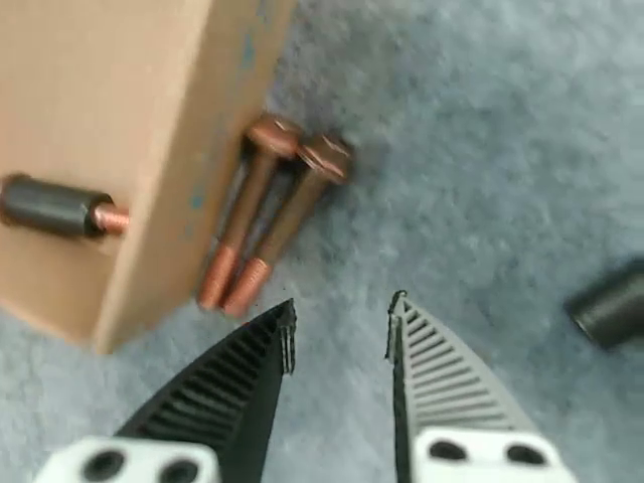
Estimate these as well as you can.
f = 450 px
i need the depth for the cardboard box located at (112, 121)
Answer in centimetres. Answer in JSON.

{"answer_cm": 17.0}

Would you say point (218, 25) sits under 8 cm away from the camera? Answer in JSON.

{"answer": false}

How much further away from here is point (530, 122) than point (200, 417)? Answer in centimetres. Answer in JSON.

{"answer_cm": 5.4}

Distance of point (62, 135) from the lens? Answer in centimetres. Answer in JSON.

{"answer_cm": 17.6}

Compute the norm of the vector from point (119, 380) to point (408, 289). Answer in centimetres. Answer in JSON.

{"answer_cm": 12.9}

